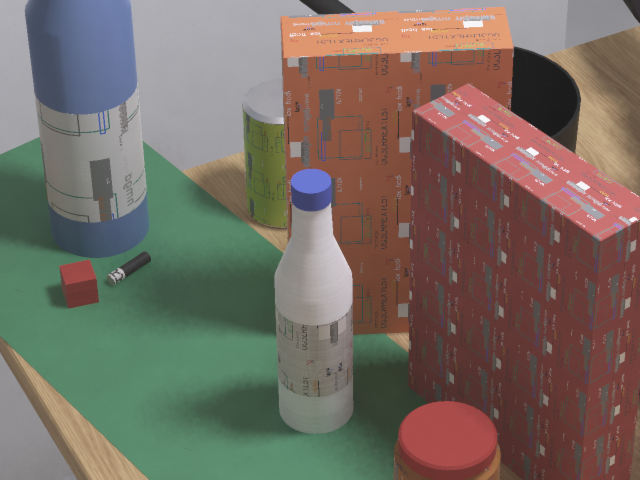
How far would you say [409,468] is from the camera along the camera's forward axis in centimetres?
155.4

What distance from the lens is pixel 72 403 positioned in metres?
1.752

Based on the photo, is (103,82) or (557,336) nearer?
(557,336)

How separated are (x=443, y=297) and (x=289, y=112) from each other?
186mm

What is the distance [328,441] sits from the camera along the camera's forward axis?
1.713 meters

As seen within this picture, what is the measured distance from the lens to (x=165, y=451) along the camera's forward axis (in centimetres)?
170.8

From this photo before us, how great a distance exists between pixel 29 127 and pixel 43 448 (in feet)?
1.520

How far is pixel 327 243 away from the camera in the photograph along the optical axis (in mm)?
1622

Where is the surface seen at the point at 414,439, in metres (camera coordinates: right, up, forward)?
(0.068, -0.144, 1.555)

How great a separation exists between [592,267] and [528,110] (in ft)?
1.768

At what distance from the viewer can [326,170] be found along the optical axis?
5.581ft

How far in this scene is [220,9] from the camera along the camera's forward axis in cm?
232.5

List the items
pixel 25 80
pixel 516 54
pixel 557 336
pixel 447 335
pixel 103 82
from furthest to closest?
pixel 25 80 > pixel 516 54 > pixel 103 82 > pixel 447 335 > pixel 557 336

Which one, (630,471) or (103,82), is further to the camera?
(103,82)

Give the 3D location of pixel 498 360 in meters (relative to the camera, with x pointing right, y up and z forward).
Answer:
(0.135, -0.091, 1.633)

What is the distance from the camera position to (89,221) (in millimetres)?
1871

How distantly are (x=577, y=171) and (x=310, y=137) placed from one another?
24.7 cm
